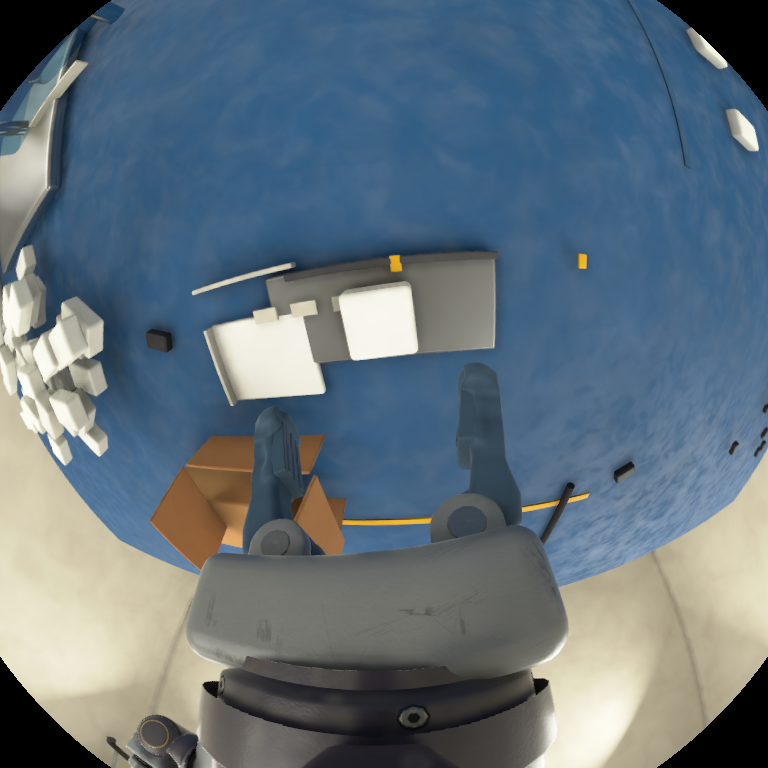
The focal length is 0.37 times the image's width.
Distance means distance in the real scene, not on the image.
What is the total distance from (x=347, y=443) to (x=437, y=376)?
117mm

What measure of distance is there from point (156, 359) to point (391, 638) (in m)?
0.35

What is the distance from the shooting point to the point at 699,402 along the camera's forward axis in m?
0.23

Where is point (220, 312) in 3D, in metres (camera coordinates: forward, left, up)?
(0.225, 0.150, 0.066)

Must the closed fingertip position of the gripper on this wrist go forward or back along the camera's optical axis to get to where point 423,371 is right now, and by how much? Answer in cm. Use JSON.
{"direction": "forward", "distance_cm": 12.0}

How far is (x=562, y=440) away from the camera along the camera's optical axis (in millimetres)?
273

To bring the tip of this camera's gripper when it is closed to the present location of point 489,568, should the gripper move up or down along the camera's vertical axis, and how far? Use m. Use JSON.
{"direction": "down", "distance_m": 0.020}

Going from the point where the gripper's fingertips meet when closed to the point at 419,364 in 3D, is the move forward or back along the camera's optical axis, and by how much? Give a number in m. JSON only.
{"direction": "forward", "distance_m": 0.117}

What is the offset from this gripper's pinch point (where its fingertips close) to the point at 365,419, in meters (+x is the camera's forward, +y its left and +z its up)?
(0.149, 0.013, -0.025)

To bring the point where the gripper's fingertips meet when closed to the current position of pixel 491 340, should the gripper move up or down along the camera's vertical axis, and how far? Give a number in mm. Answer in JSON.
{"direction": "up", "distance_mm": 44}

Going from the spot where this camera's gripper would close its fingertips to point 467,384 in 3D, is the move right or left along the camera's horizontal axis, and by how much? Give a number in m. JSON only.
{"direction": "right", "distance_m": 0.035}

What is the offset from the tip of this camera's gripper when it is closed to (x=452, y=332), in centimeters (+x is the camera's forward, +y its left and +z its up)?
(9.3, -5.8, 4.9)

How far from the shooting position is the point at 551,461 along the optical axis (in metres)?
0.29

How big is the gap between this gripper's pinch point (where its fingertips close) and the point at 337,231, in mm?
144

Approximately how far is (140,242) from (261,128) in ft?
0.55

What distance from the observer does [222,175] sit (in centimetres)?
16.4

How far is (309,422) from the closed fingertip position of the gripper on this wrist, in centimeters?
17.4

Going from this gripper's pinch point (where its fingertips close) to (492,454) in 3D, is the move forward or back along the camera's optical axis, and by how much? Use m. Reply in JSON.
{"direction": "back", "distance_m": 0.047}

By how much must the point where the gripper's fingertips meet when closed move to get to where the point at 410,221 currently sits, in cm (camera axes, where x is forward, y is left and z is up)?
(6.1, -2.4, 12.8)

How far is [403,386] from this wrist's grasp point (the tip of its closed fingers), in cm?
13.1
